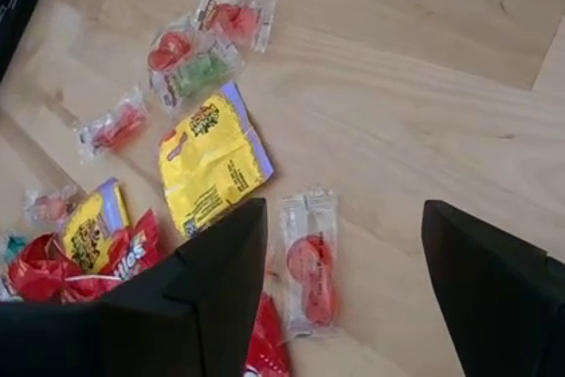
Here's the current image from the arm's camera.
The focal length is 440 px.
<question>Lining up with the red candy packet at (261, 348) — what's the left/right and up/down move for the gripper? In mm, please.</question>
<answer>Left: 34 millimetres, down: 126 millimetres.</answer>
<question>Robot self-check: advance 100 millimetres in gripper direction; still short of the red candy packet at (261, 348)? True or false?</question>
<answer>False.</answer>
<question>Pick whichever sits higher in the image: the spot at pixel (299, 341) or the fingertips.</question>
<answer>The fingertips.</answer>
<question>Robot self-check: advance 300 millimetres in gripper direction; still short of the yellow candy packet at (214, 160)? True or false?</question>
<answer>False.</answer>
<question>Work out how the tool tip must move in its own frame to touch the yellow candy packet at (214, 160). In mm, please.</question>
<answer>Left: 69 millimetres, down: 54 millimetres, forward: 158 millimetres.</answer>
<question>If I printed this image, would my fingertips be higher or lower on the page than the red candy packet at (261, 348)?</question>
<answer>Higher.</answer>
